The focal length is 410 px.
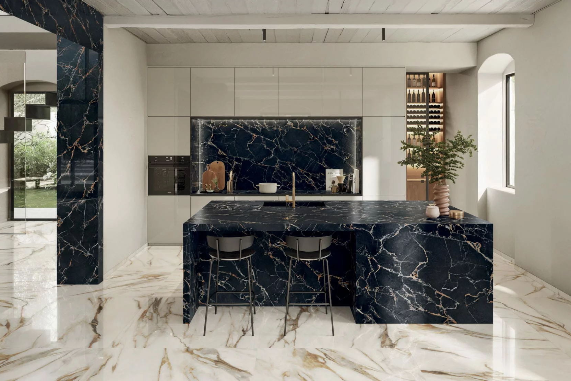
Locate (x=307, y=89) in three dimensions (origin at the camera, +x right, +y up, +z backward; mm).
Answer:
(291, 1340, -5380)

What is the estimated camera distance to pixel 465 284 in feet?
10.3

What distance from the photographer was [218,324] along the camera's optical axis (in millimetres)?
3147

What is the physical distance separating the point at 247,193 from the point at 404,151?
2.18m

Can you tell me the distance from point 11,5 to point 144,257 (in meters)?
3.08

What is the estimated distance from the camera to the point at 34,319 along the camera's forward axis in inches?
129

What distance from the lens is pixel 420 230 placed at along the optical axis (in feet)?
10.2

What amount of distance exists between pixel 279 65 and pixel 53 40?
2779 mm

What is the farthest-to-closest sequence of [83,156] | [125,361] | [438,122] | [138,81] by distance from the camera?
[438,122]
[138,81]
[83,156]
[125,361]

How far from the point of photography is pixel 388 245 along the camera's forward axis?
312cm

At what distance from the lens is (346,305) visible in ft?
11.5

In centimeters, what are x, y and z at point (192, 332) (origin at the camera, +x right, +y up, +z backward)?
(-68, -104, -301)

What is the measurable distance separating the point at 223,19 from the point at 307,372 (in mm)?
3393

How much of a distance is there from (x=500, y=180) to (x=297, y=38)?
3237 mm

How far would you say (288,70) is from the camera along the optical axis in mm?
5372

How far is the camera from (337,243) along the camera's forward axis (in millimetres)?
3415

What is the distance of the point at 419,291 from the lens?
3157 mm

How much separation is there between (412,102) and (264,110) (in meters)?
2.28

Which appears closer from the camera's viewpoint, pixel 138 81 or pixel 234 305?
pixel 234 305

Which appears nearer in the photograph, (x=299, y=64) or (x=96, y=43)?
(x=96, y=43)

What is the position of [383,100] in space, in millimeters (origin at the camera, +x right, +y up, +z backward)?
(1303, 1187, -5375)

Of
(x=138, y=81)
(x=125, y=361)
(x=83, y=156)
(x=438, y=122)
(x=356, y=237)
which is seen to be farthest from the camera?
(x=438, y=122)

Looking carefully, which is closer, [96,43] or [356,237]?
[356,237]
